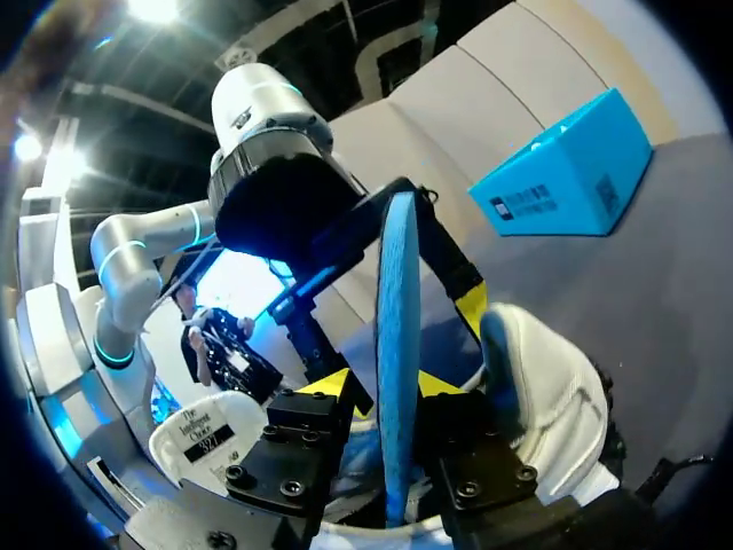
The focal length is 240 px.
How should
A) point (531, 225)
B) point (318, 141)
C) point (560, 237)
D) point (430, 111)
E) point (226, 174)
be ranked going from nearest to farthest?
point (226, 174)
point (318, 141)
point (560, 237)
point (531, 225)
point (430, 111)

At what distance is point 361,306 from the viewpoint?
5.945 feet

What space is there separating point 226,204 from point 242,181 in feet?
0.04

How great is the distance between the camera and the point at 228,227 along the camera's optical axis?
0.09m

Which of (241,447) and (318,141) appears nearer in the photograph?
(241,447)

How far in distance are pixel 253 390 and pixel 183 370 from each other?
1.30 metres

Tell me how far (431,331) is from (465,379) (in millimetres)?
178

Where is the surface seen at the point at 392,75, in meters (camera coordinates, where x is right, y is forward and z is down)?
(0.212, 3.674, -4.338)

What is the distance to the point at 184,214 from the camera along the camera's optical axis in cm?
37.6

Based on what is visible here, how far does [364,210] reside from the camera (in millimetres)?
137

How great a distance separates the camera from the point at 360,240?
0.14 meters

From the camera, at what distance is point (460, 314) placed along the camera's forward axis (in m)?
0.13

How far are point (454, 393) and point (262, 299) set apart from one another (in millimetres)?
2055

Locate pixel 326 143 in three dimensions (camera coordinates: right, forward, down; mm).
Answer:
(-49, 184, -122)

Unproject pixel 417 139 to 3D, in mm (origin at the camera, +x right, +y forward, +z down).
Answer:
(268, 1591, -1085)

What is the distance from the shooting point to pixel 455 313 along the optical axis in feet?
1.33

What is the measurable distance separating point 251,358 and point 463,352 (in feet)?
4.63

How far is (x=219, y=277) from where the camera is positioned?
1803mm

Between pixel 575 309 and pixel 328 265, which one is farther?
pixel 575 309

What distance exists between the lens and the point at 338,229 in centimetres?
14.2

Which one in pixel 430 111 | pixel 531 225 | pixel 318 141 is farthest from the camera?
pixel 430 111

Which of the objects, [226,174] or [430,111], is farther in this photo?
[430,111]

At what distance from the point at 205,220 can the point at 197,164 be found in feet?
14.26
